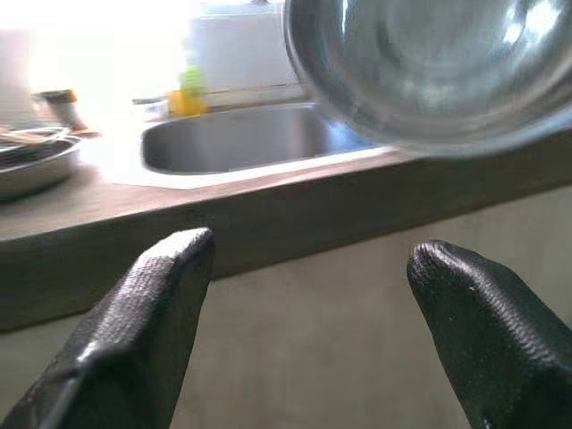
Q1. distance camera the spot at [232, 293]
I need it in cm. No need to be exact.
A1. 41 centimeters.

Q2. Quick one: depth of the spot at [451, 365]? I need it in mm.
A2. 80 millimeters.

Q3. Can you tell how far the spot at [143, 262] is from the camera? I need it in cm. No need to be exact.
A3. 7 centimeters.

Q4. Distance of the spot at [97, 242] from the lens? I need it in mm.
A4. 312 millimeters.

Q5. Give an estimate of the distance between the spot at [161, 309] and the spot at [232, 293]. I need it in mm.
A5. 355 millimeters.

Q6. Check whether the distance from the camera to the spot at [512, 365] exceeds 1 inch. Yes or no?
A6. Yes.

